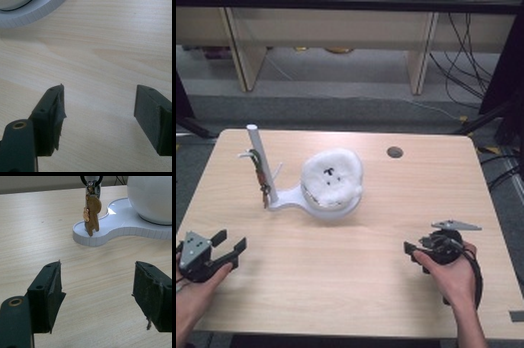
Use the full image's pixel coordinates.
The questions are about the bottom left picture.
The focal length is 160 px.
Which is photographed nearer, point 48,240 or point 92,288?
point 92,288

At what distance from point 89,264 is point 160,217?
14.3 cm

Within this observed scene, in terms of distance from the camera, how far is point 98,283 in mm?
174

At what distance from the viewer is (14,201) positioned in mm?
365

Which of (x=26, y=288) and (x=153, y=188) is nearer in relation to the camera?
(x=26, y=288)

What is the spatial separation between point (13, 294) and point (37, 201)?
0.921ft

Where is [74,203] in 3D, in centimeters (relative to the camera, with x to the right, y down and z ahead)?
(-2.8, -13.8, 36.8)

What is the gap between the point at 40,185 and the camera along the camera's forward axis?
1.414m

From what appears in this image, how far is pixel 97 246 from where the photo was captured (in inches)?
9.09

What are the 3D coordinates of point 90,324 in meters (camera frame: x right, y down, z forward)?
(0.004, 0.055, 0.136)

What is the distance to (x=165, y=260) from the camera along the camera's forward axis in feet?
0.698

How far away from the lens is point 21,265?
19.2 cm

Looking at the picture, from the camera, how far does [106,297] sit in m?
0.160

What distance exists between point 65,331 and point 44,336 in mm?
17

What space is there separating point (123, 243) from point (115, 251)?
1.03 inches

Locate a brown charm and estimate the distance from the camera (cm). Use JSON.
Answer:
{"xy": [92, 215], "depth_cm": 21.8}

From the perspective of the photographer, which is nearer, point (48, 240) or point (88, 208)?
point (88, 208)

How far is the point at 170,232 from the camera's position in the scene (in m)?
0.251
